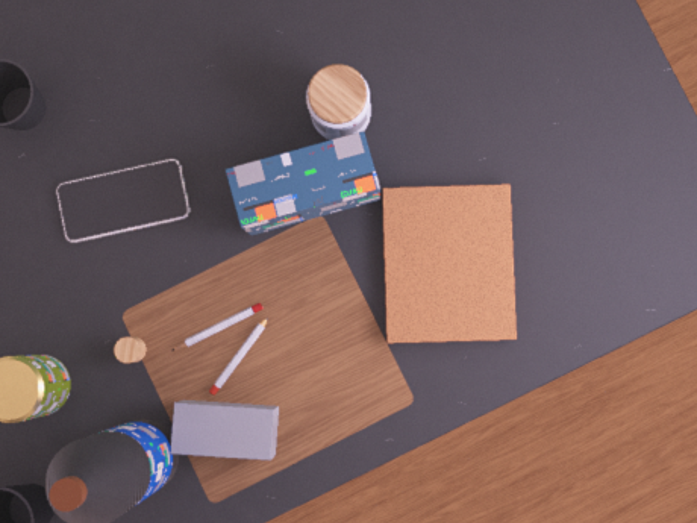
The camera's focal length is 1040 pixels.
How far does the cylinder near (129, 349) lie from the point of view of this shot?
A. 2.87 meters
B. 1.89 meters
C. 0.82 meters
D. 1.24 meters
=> D
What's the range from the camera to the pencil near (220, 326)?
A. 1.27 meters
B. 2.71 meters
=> A
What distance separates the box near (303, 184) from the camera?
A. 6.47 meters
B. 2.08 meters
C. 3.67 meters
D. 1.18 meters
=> D
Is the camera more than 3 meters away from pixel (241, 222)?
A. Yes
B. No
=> B
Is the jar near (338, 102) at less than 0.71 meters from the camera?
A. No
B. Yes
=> A
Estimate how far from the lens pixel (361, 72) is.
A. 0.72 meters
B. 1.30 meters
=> B
